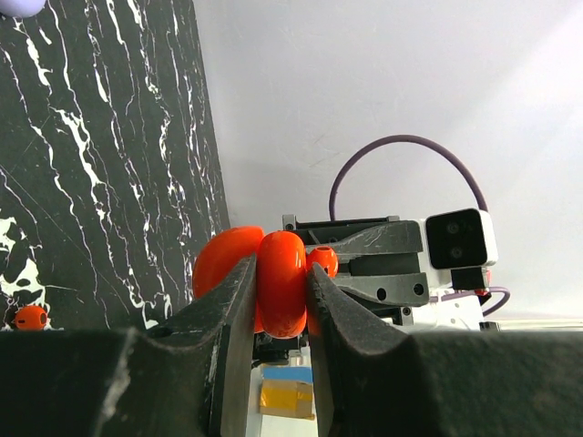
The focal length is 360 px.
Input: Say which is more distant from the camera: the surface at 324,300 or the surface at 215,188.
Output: The surface at 215,188
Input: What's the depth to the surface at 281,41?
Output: 25 inches
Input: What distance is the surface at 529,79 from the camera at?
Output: 25 inches
